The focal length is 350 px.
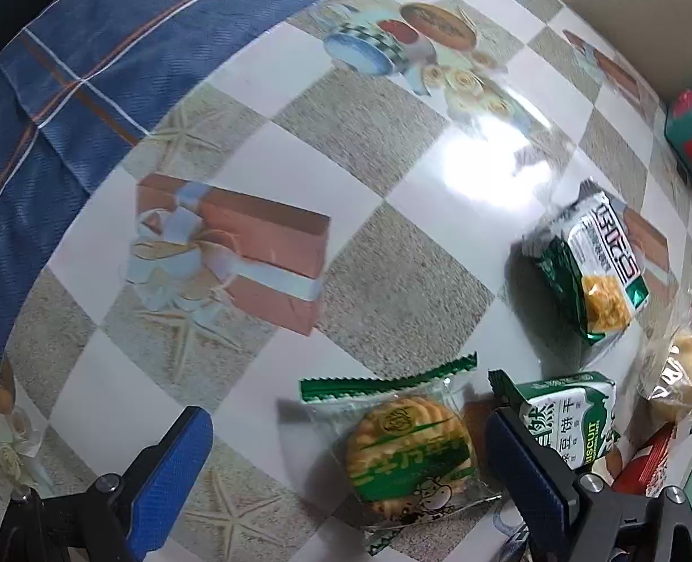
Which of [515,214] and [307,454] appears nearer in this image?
[307,454]

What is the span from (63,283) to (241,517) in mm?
139

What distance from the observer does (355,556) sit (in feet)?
0.40

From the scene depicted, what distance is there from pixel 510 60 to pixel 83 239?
273 millimetres

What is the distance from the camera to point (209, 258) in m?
0.14

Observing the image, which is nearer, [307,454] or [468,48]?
[307,454]

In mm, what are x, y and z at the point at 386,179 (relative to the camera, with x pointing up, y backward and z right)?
(46, -153, 18)

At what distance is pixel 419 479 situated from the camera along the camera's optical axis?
0.371 ft

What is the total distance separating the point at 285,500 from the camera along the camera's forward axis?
4.93 inches

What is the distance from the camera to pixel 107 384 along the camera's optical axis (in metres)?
0.12

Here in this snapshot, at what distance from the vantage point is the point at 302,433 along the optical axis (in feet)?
0.43

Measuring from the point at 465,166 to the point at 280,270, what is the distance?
0.10 metres

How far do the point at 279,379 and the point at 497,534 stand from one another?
14.0 cm

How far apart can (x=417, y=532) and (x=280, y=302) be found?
0.409ft

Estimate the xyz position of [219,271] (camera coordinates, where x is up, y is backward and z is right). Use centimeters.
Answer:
(0.4, -13.8, -5.2)

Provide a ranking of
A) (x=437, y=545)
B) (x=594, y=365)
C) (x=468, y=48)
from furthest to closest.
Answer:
(x=468, y=48)
(x=594, y=365)
(x=437, y=545)

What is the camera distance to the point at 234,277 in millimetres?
138

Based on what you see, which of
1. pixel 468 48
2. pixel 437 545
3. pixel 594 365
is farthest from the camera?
pixel 468 48

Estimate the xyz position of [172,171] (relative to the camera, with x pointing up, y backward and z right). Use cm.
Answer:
(5.3, -14.3, -8.1)

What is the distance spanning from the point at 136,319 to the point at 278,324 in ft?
0.21

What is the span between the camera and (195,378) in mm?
130

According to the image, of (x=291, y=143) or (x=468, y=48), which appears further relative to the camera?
(x=468, y=48)

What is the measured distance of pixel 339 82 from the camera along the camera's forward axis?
159mm
